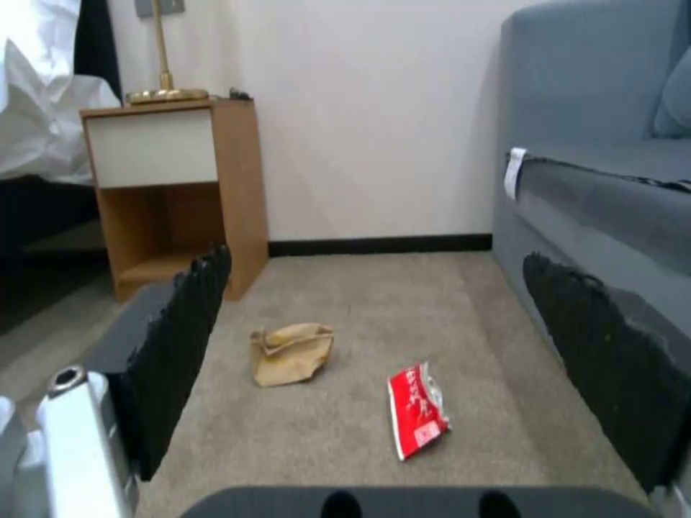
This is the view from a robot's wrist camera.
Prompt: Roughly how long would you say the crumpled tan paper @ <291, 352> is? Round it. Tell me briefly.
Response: From one end to the other, the crumpled tan paper @ <291, 352> is roughly 17 cm.

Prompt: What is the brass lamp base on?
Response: The wooden nightstand

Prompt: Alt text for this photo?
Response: A robot gripper's view of a carpeted room with two pieces of litter on the floor between a nightstand and a sofa.

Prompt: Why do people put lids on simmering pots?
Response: A lid keeps heat and steam in, so food cooks faster and uses less energy.

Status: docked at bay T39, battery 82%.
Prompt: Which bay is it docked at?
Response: Bay T39

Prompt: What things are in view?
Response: A wooden nightstand with a lamp, a grey-blue sofa, a crumpled brown paper bag, a red packet, white bedding and black gripper fingers.

